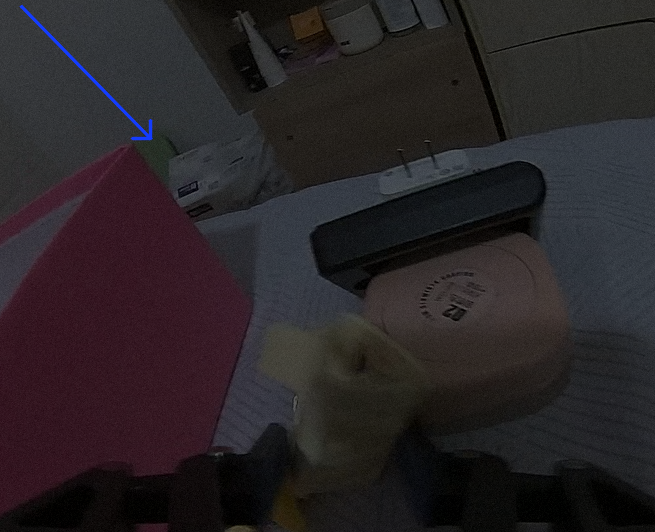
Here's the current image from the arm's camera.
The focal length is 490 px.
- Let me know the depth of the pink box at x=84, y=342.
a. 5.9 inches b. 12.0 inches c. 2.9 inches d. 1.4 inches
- a
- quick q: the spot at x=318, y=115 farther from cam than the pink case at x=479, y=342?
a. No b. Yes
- b
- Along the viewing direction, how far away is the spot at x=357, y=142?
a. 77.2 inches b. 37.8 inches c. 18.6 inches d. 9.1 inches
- b
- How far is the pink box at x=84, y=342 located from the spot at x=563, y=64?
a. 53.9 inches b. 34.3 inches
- b
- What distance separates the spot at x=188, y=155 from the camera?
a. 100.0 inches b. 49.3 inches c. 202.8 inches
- b
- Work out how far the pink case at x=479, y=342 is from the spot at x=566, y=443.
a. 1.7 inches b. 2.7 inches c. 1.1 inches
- a
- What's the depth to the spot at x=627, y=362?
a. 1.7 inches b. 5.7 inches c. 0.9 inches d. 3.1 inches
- b
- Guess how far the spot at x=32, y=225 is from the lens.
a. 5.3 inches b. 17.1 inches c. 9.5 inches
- c
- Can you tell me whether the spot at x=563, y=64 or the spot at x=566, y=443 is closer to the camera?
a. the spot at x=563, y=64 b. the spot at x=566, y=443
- b
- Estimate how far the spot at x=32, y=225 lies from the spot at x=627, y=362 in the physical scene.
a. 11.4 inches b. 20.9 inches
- a
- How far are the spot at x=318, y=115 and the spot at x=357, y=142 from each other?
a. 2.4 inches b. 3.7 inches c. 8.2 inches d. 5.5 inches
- b
